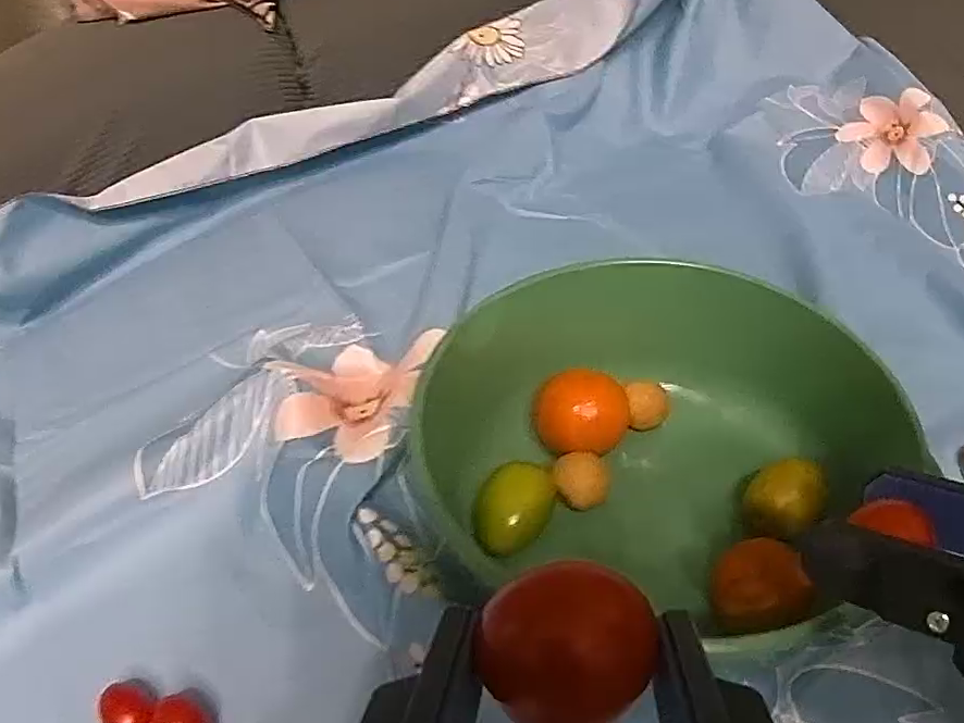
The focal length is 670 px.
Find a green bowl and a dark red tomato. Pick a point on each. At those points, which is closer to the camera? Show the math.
Green bowl: pixel (762, 376), depth ≈ 33.6 cm
Dark red tomato: pixel (568, 636), depth ≈ 10.3 cm
Comparison: 10.3 < 33.6
Closer to the camera: dark red tomato
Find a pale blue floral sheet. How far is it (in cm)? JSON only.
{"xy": [48, 455], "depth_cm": 30.8}
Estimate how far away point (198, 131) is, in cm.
44.9
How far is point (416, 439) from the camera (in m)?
0.237
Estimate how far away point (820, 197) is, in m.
0.556
